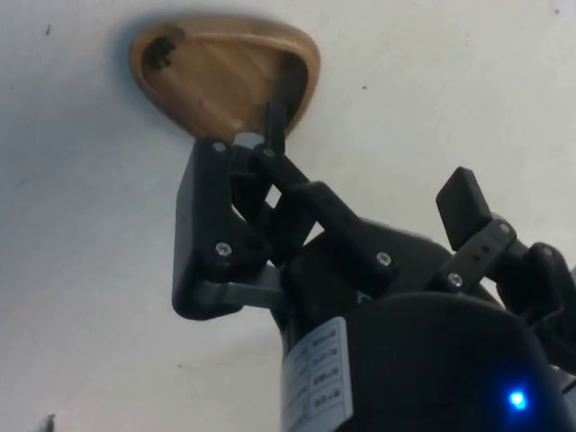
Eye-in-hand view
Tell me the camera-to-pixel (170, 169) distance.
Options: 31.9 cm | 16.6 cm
31.9 cm
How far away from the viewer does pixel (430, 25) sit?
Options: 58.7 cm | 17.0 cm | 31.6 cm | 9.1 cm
31.6 cm
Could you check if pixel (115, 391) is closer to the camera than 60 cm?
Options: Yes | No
Yes
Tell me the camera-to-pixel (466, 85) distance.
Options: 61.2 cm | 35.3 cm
35.3 cm
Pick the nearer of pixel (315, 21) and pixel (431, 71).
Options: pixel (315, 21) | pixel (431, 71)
pixel (315, 21)
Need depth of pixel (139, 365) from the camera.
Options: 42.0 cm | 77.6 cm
42.0 cm
